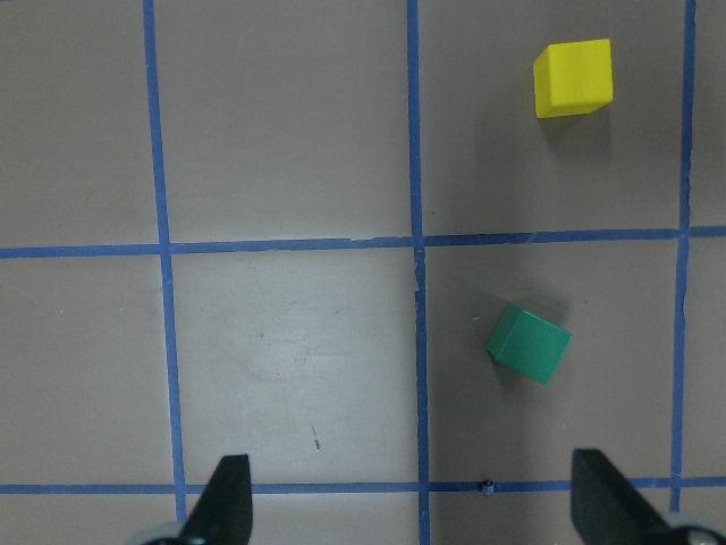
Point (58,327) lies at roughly 0.51 m from the camera.
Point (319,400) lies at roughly 0.51 m from the camera.
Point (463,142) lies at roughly 0.48 m from the camera.
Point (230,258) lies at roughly 0.50 m from the camera.
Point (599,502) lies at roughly 0.13 m from the camera.
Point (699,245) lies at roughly 0.48 m from the camera.
